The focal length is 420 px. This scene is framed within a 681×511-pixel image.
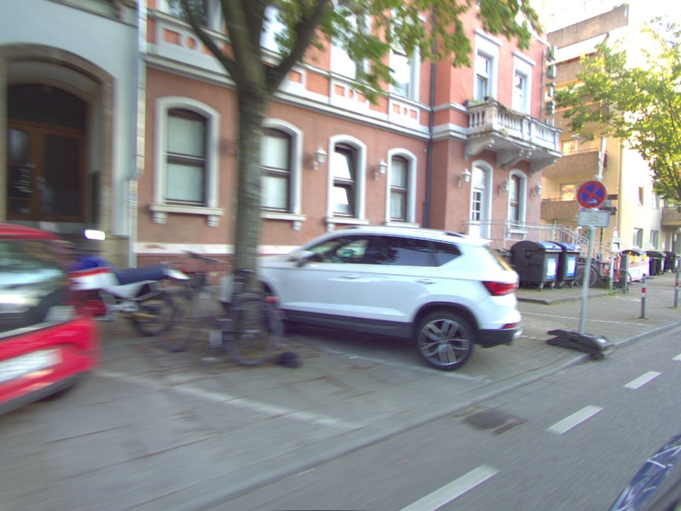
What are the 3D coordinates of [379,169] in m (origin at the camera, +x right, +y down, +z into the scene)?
(1.13, -2.44, 12.48)

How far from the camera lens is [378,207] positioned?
12.7 metres

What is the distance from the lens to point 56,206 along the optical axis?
342 inches

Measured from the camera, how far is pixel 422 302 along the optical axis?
516cm

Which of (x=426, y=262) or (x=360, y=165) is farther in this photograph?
(x=360, y=165)

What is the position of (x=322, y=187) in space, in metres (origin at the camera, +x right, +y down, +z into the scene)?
(-0.49, -1.76, 11.31)

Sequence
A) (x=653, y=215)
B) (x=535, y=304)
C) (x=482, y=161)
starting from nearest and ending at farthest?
(x=535, y=304), (x=482, y=161), (x=653, y=215)

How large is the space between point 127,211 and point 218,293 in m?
4.63

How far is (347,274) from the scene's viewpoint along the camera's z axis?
17.7 ft

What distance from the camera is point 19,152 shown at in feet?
26.9

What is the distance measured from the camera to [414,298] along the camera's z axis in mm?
5157

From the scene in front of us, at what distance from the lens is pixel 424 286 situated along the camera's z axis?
16.9ft

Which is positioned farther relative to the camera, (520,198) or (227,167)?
(520,198)

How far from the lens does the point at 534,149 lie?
51.6 ft

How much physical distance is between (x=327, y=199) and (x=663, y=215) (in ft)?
99.6

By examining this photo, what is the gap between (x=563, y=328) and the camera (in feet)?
25.5

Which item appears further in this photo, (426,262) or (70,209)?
(70,209)

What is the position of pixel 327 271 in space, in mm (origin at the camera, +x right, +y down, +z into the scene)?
(-168, 195, 5567)

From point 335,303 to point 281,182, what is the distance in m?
5.95

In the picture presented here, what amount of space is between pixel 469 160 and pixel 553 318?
7.12 m

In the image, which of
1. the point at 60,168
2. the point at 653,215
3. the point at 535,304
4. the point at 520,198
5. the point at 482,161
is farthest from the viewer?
the point at 653,215

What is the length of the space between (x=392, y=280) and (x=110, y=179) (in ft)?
19.8

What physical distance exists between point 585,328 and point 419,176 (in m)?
7.44
